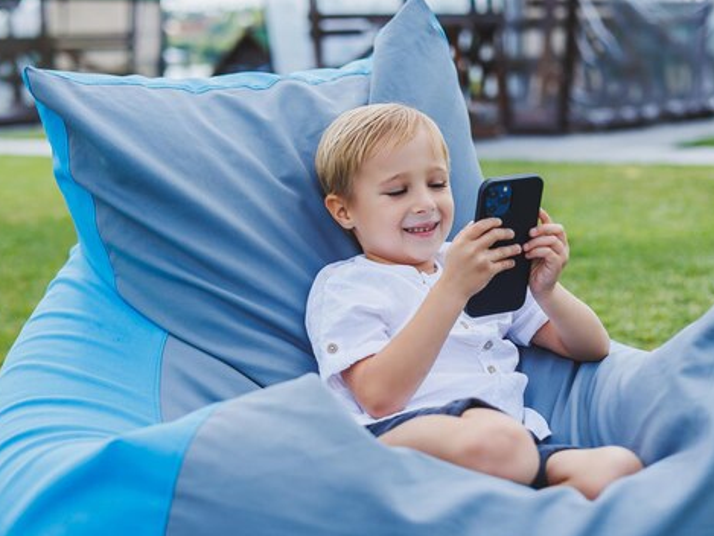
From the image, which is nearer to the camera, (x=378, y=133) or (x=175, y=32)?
(x=378, y=133)

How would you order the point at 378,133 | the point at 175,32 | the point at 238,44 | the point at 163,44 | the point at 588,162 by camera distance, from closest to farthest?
1. the point at 378,133
2. the point at 588,162
3. the point at 238,44
4. the point at 163,44
5. the point at 175,32

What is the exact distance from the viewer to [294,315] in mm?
2297

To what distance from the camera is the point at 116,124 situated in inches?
90.4

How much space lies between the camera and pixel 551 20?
10862 millimetres

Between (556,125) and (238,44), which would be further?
(238,44)

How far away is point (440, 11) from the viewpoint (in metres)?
10.8

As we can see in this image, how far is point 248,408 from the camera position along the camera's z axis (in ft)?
5.20

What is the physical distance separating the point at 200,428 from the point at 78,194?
921 mm

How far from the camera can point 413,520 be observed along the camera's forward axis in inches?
59.0

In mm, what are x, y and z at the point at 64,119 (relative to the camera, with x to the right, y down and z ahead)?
(-619, -314, 2240)

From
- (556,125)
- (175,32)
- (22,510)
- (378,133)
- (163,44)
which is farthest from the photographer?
(175,32)

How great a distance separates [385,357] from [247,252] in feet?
1.74

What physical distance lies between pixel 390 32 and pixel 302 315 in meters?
0.79

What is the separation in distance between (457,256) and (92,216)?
846 mm

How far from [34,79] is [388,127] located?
77 centimetres

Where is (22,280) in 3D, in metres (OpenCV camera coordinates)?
(-1.58, 0.06, 4.99)

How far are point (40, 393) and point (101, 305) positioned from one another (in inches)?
13.1

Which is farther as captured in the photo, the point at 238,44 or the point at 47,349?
the point at 238,44

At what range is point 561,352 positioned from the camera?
2265mm

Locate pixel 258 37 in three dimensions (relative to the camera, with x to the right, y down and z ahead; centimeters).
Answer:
(-136, -318, 1467)

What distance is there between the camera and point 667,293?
4457 millimetres

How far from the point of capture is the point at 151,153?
90.9 inches
